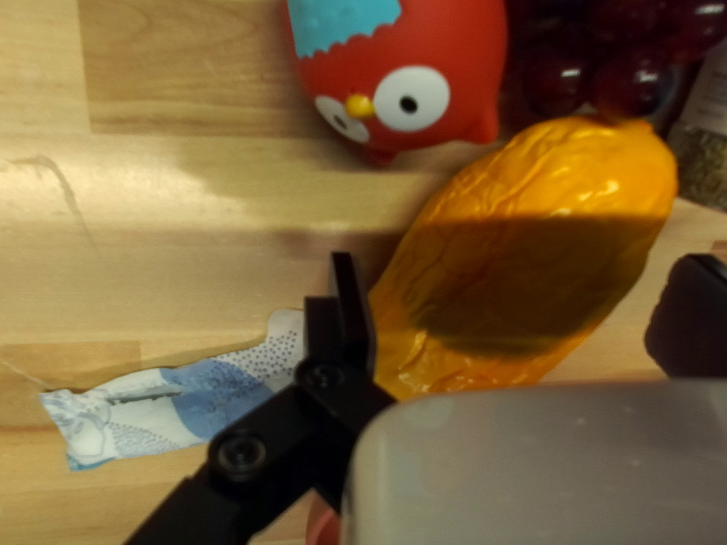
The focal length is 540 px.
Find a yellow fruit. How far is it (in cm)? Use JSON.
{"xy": [520, 260], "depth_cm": 13.8}
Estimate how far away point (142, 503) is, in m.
0.221
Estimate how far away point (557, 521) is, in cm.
6.1
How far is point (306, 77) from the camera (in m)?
0.126
